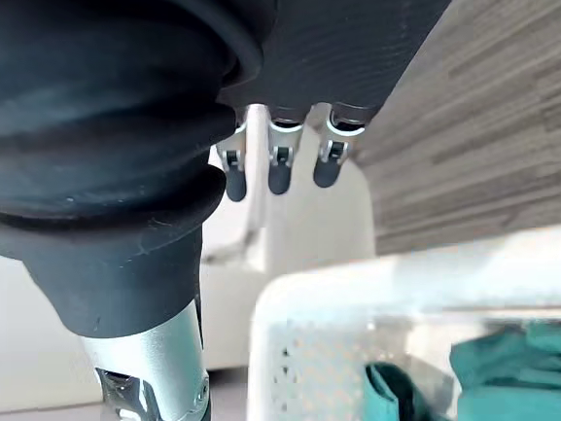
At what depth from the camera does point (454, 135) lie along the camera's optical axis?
0.649 meters

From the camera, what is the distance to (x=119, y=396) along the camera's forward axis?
0.075 metres

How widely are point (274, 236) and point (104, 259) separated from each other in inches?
18.92

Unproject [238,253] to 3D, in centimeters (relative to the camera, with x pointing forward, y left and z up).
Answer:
(50.8, 7.3, -7.5)

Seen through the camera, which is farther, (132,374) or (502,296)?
(502,296)

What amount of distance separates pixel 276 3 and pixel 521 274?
144 millimetres

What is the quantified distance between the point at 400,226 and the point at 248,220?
1.319 ft

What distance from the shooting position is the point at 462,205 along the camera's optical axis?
0.609 m

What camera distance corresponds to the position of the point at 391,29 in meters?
0.053

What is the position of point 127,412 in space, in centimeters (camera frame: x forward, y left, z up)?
(7.6, 4.1, -5.4)

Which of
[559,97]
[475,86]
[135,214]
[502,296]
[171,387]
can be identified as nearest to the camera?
[135,214]

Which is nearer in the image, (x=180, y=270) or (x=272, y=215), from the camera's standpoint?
(x=180, y=270)

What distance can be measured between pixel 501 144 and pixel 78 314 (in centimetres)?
70.3

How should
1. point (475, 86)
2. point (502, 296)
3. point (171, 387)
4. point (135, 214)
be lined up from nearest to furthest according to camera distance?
point (135, 214) → point (171, 387) → point (502, 296) → point (475, 86)

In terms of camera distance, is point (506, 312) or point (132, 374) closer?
point (132, 374)

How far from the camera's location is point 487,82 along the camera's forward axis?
0.613m

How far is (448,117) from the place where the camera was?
66.8 centimetres

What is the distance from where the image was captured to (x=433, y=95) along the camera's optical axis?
0.707 metres

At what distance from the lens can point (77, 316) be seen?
65mm

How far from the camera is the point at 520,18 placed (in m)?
0.580

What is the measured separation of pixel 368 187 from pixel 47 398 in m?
0.764

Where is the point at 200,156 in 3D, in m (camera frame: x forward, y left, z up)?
(0.057, 0.015, 0.010)

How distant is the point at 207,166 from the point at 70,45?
3.4cm
